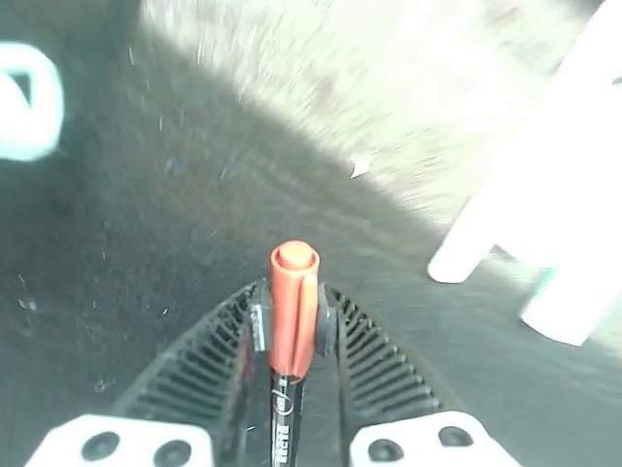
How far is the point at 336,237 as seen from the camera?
7.82 inches

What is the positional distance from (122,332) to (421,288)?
0.143 m

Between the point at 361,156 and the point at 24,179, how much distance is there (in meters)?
0.141

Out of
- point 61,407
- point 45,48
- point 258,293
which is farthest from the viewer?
point 61,407

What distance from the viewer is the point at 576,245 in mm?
203

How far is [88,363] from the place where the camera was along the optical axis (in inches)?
8.39

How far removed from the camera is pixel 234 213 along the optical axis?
19.3cm

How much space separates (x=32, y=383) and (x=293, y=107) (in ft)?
0.603

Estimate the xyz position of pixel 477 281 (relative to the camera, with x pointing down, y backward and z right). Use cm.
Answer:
(2.3, -20.8, 7.4)

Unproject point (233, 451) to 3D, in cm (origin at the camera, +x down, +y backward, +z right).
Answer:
(4.2, -8.4, -1.7)

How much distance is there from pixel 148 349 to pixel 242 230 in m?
0.078

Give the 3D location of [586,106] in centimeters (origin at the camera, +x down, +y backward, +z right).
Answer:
(-5.3, -18.1, 10.9)

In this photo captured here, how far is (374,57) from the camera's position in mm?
172

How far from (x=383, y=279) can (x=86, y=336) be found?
0.468 ft

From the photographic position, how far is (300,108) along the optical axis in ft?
0.585

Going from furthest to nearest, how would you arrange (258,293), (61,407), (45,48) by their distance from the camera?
(61,407) → (45,48) → (258,293)

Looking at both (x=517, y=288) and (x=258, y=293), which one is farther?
(x=517, y=288)

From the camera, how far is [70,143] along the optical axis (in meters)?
0.180

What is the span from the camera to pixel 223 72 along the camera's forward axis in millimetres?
172

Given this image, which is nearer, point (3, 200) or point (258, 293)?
point (258, 293)

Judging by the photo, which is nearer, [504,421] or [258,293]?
[258,293]

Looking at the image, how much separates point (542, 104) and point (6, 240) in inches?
9.26

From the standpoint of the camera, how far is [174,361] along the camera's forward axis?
0.320ft
